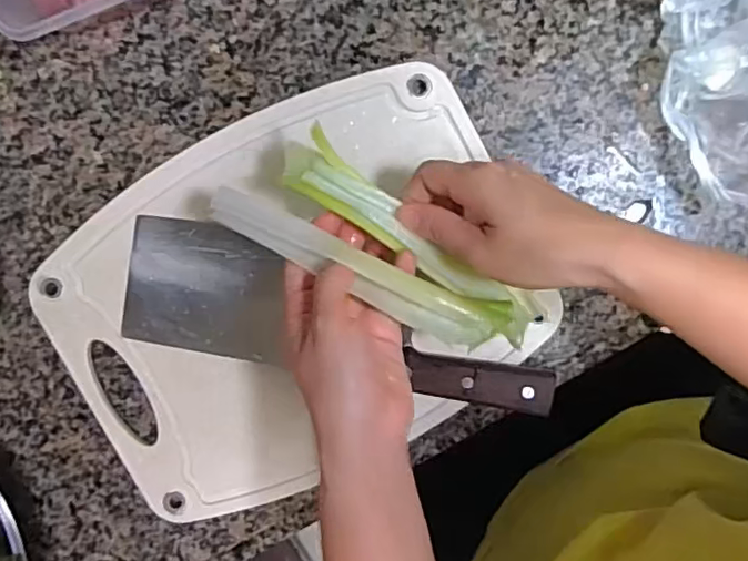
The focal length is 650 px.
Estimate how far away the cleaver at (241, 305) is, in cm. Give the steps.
Edges: (124, 296), (557, 379)
Actual size ~ 31.5 cm
Apparent size = sqrt((557 - 124)**2 + (379 - 296)**2) = 441 px
Distance from the camera = focal length * actual size / apparent size = 650 * 31.5 / 441 = 46.4 cm
